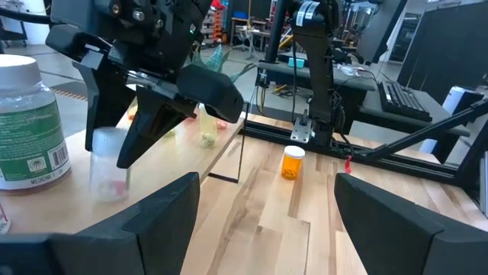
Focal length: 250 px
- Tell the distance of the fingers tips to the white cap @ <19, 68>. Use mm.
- Around 223 mm
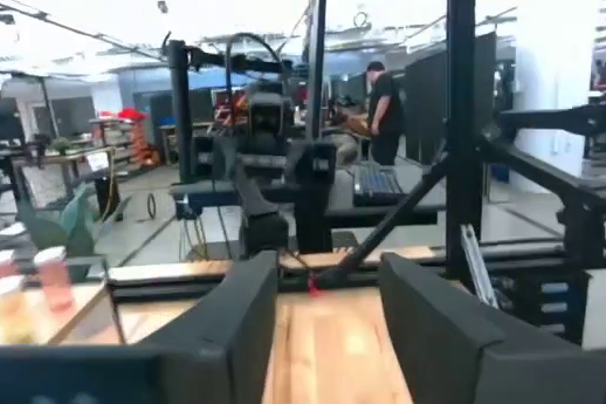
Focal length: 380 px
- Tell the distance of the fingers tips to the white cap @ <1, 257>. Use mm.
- Around 436 mm
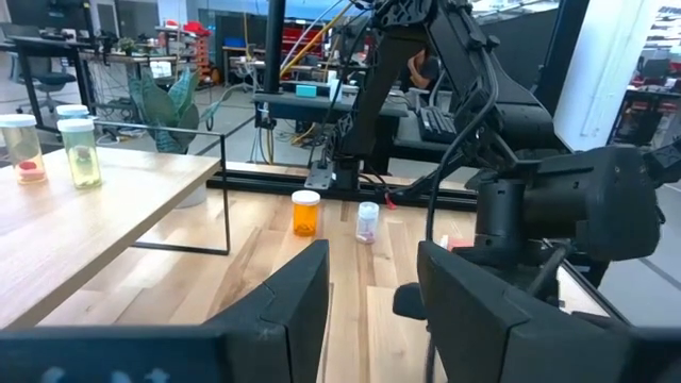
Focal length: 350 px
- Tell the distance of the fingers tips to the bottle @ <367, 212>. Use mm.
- Around 443 mm
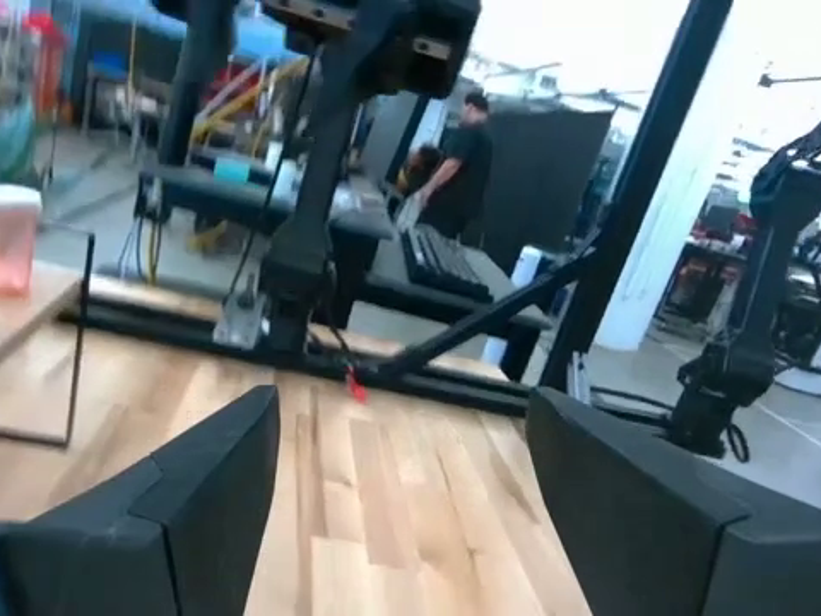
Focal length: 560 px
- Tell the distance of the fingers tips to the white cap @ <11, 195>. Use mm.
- Around 314 mm
